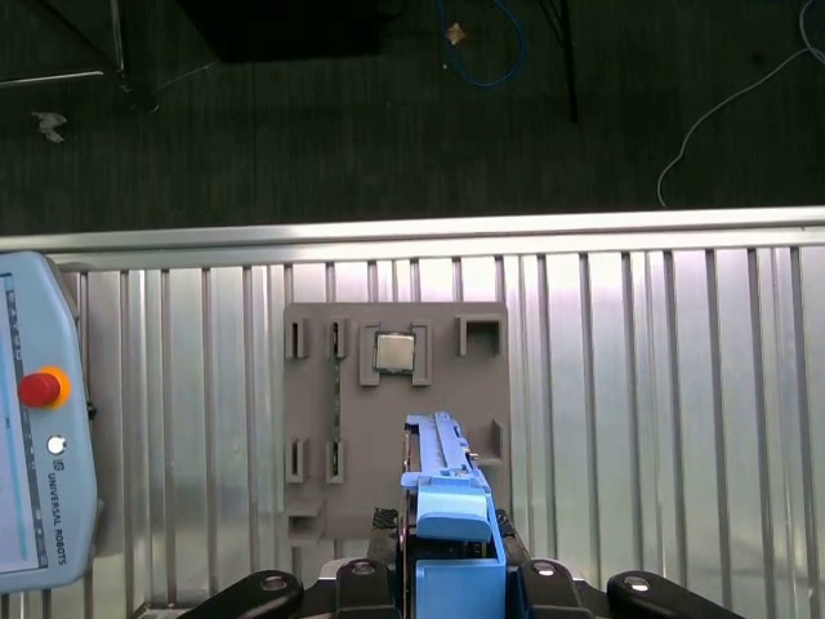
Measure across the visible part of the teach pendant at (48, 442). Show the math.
Physical span: about 28.5 cm
Endpoints: (48, 261), (48, 588)
Span in the image = 588 - 261 = 327 px
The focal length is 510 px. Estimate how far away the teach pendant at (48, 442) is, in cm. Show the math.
Depth = focal length * physical span / span in the image = 510 * 28.5 / 327 = 44.4 cm
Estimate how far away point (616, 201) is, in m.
1.304
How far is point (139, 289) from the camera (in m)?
0.482
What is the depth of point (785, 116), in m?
1.316
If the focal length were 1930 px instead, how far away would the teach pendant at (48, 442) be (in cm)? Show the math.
Depth = focal length * physical span / span in the image = 1930 * 28.5 / 327 = 168.2 cm
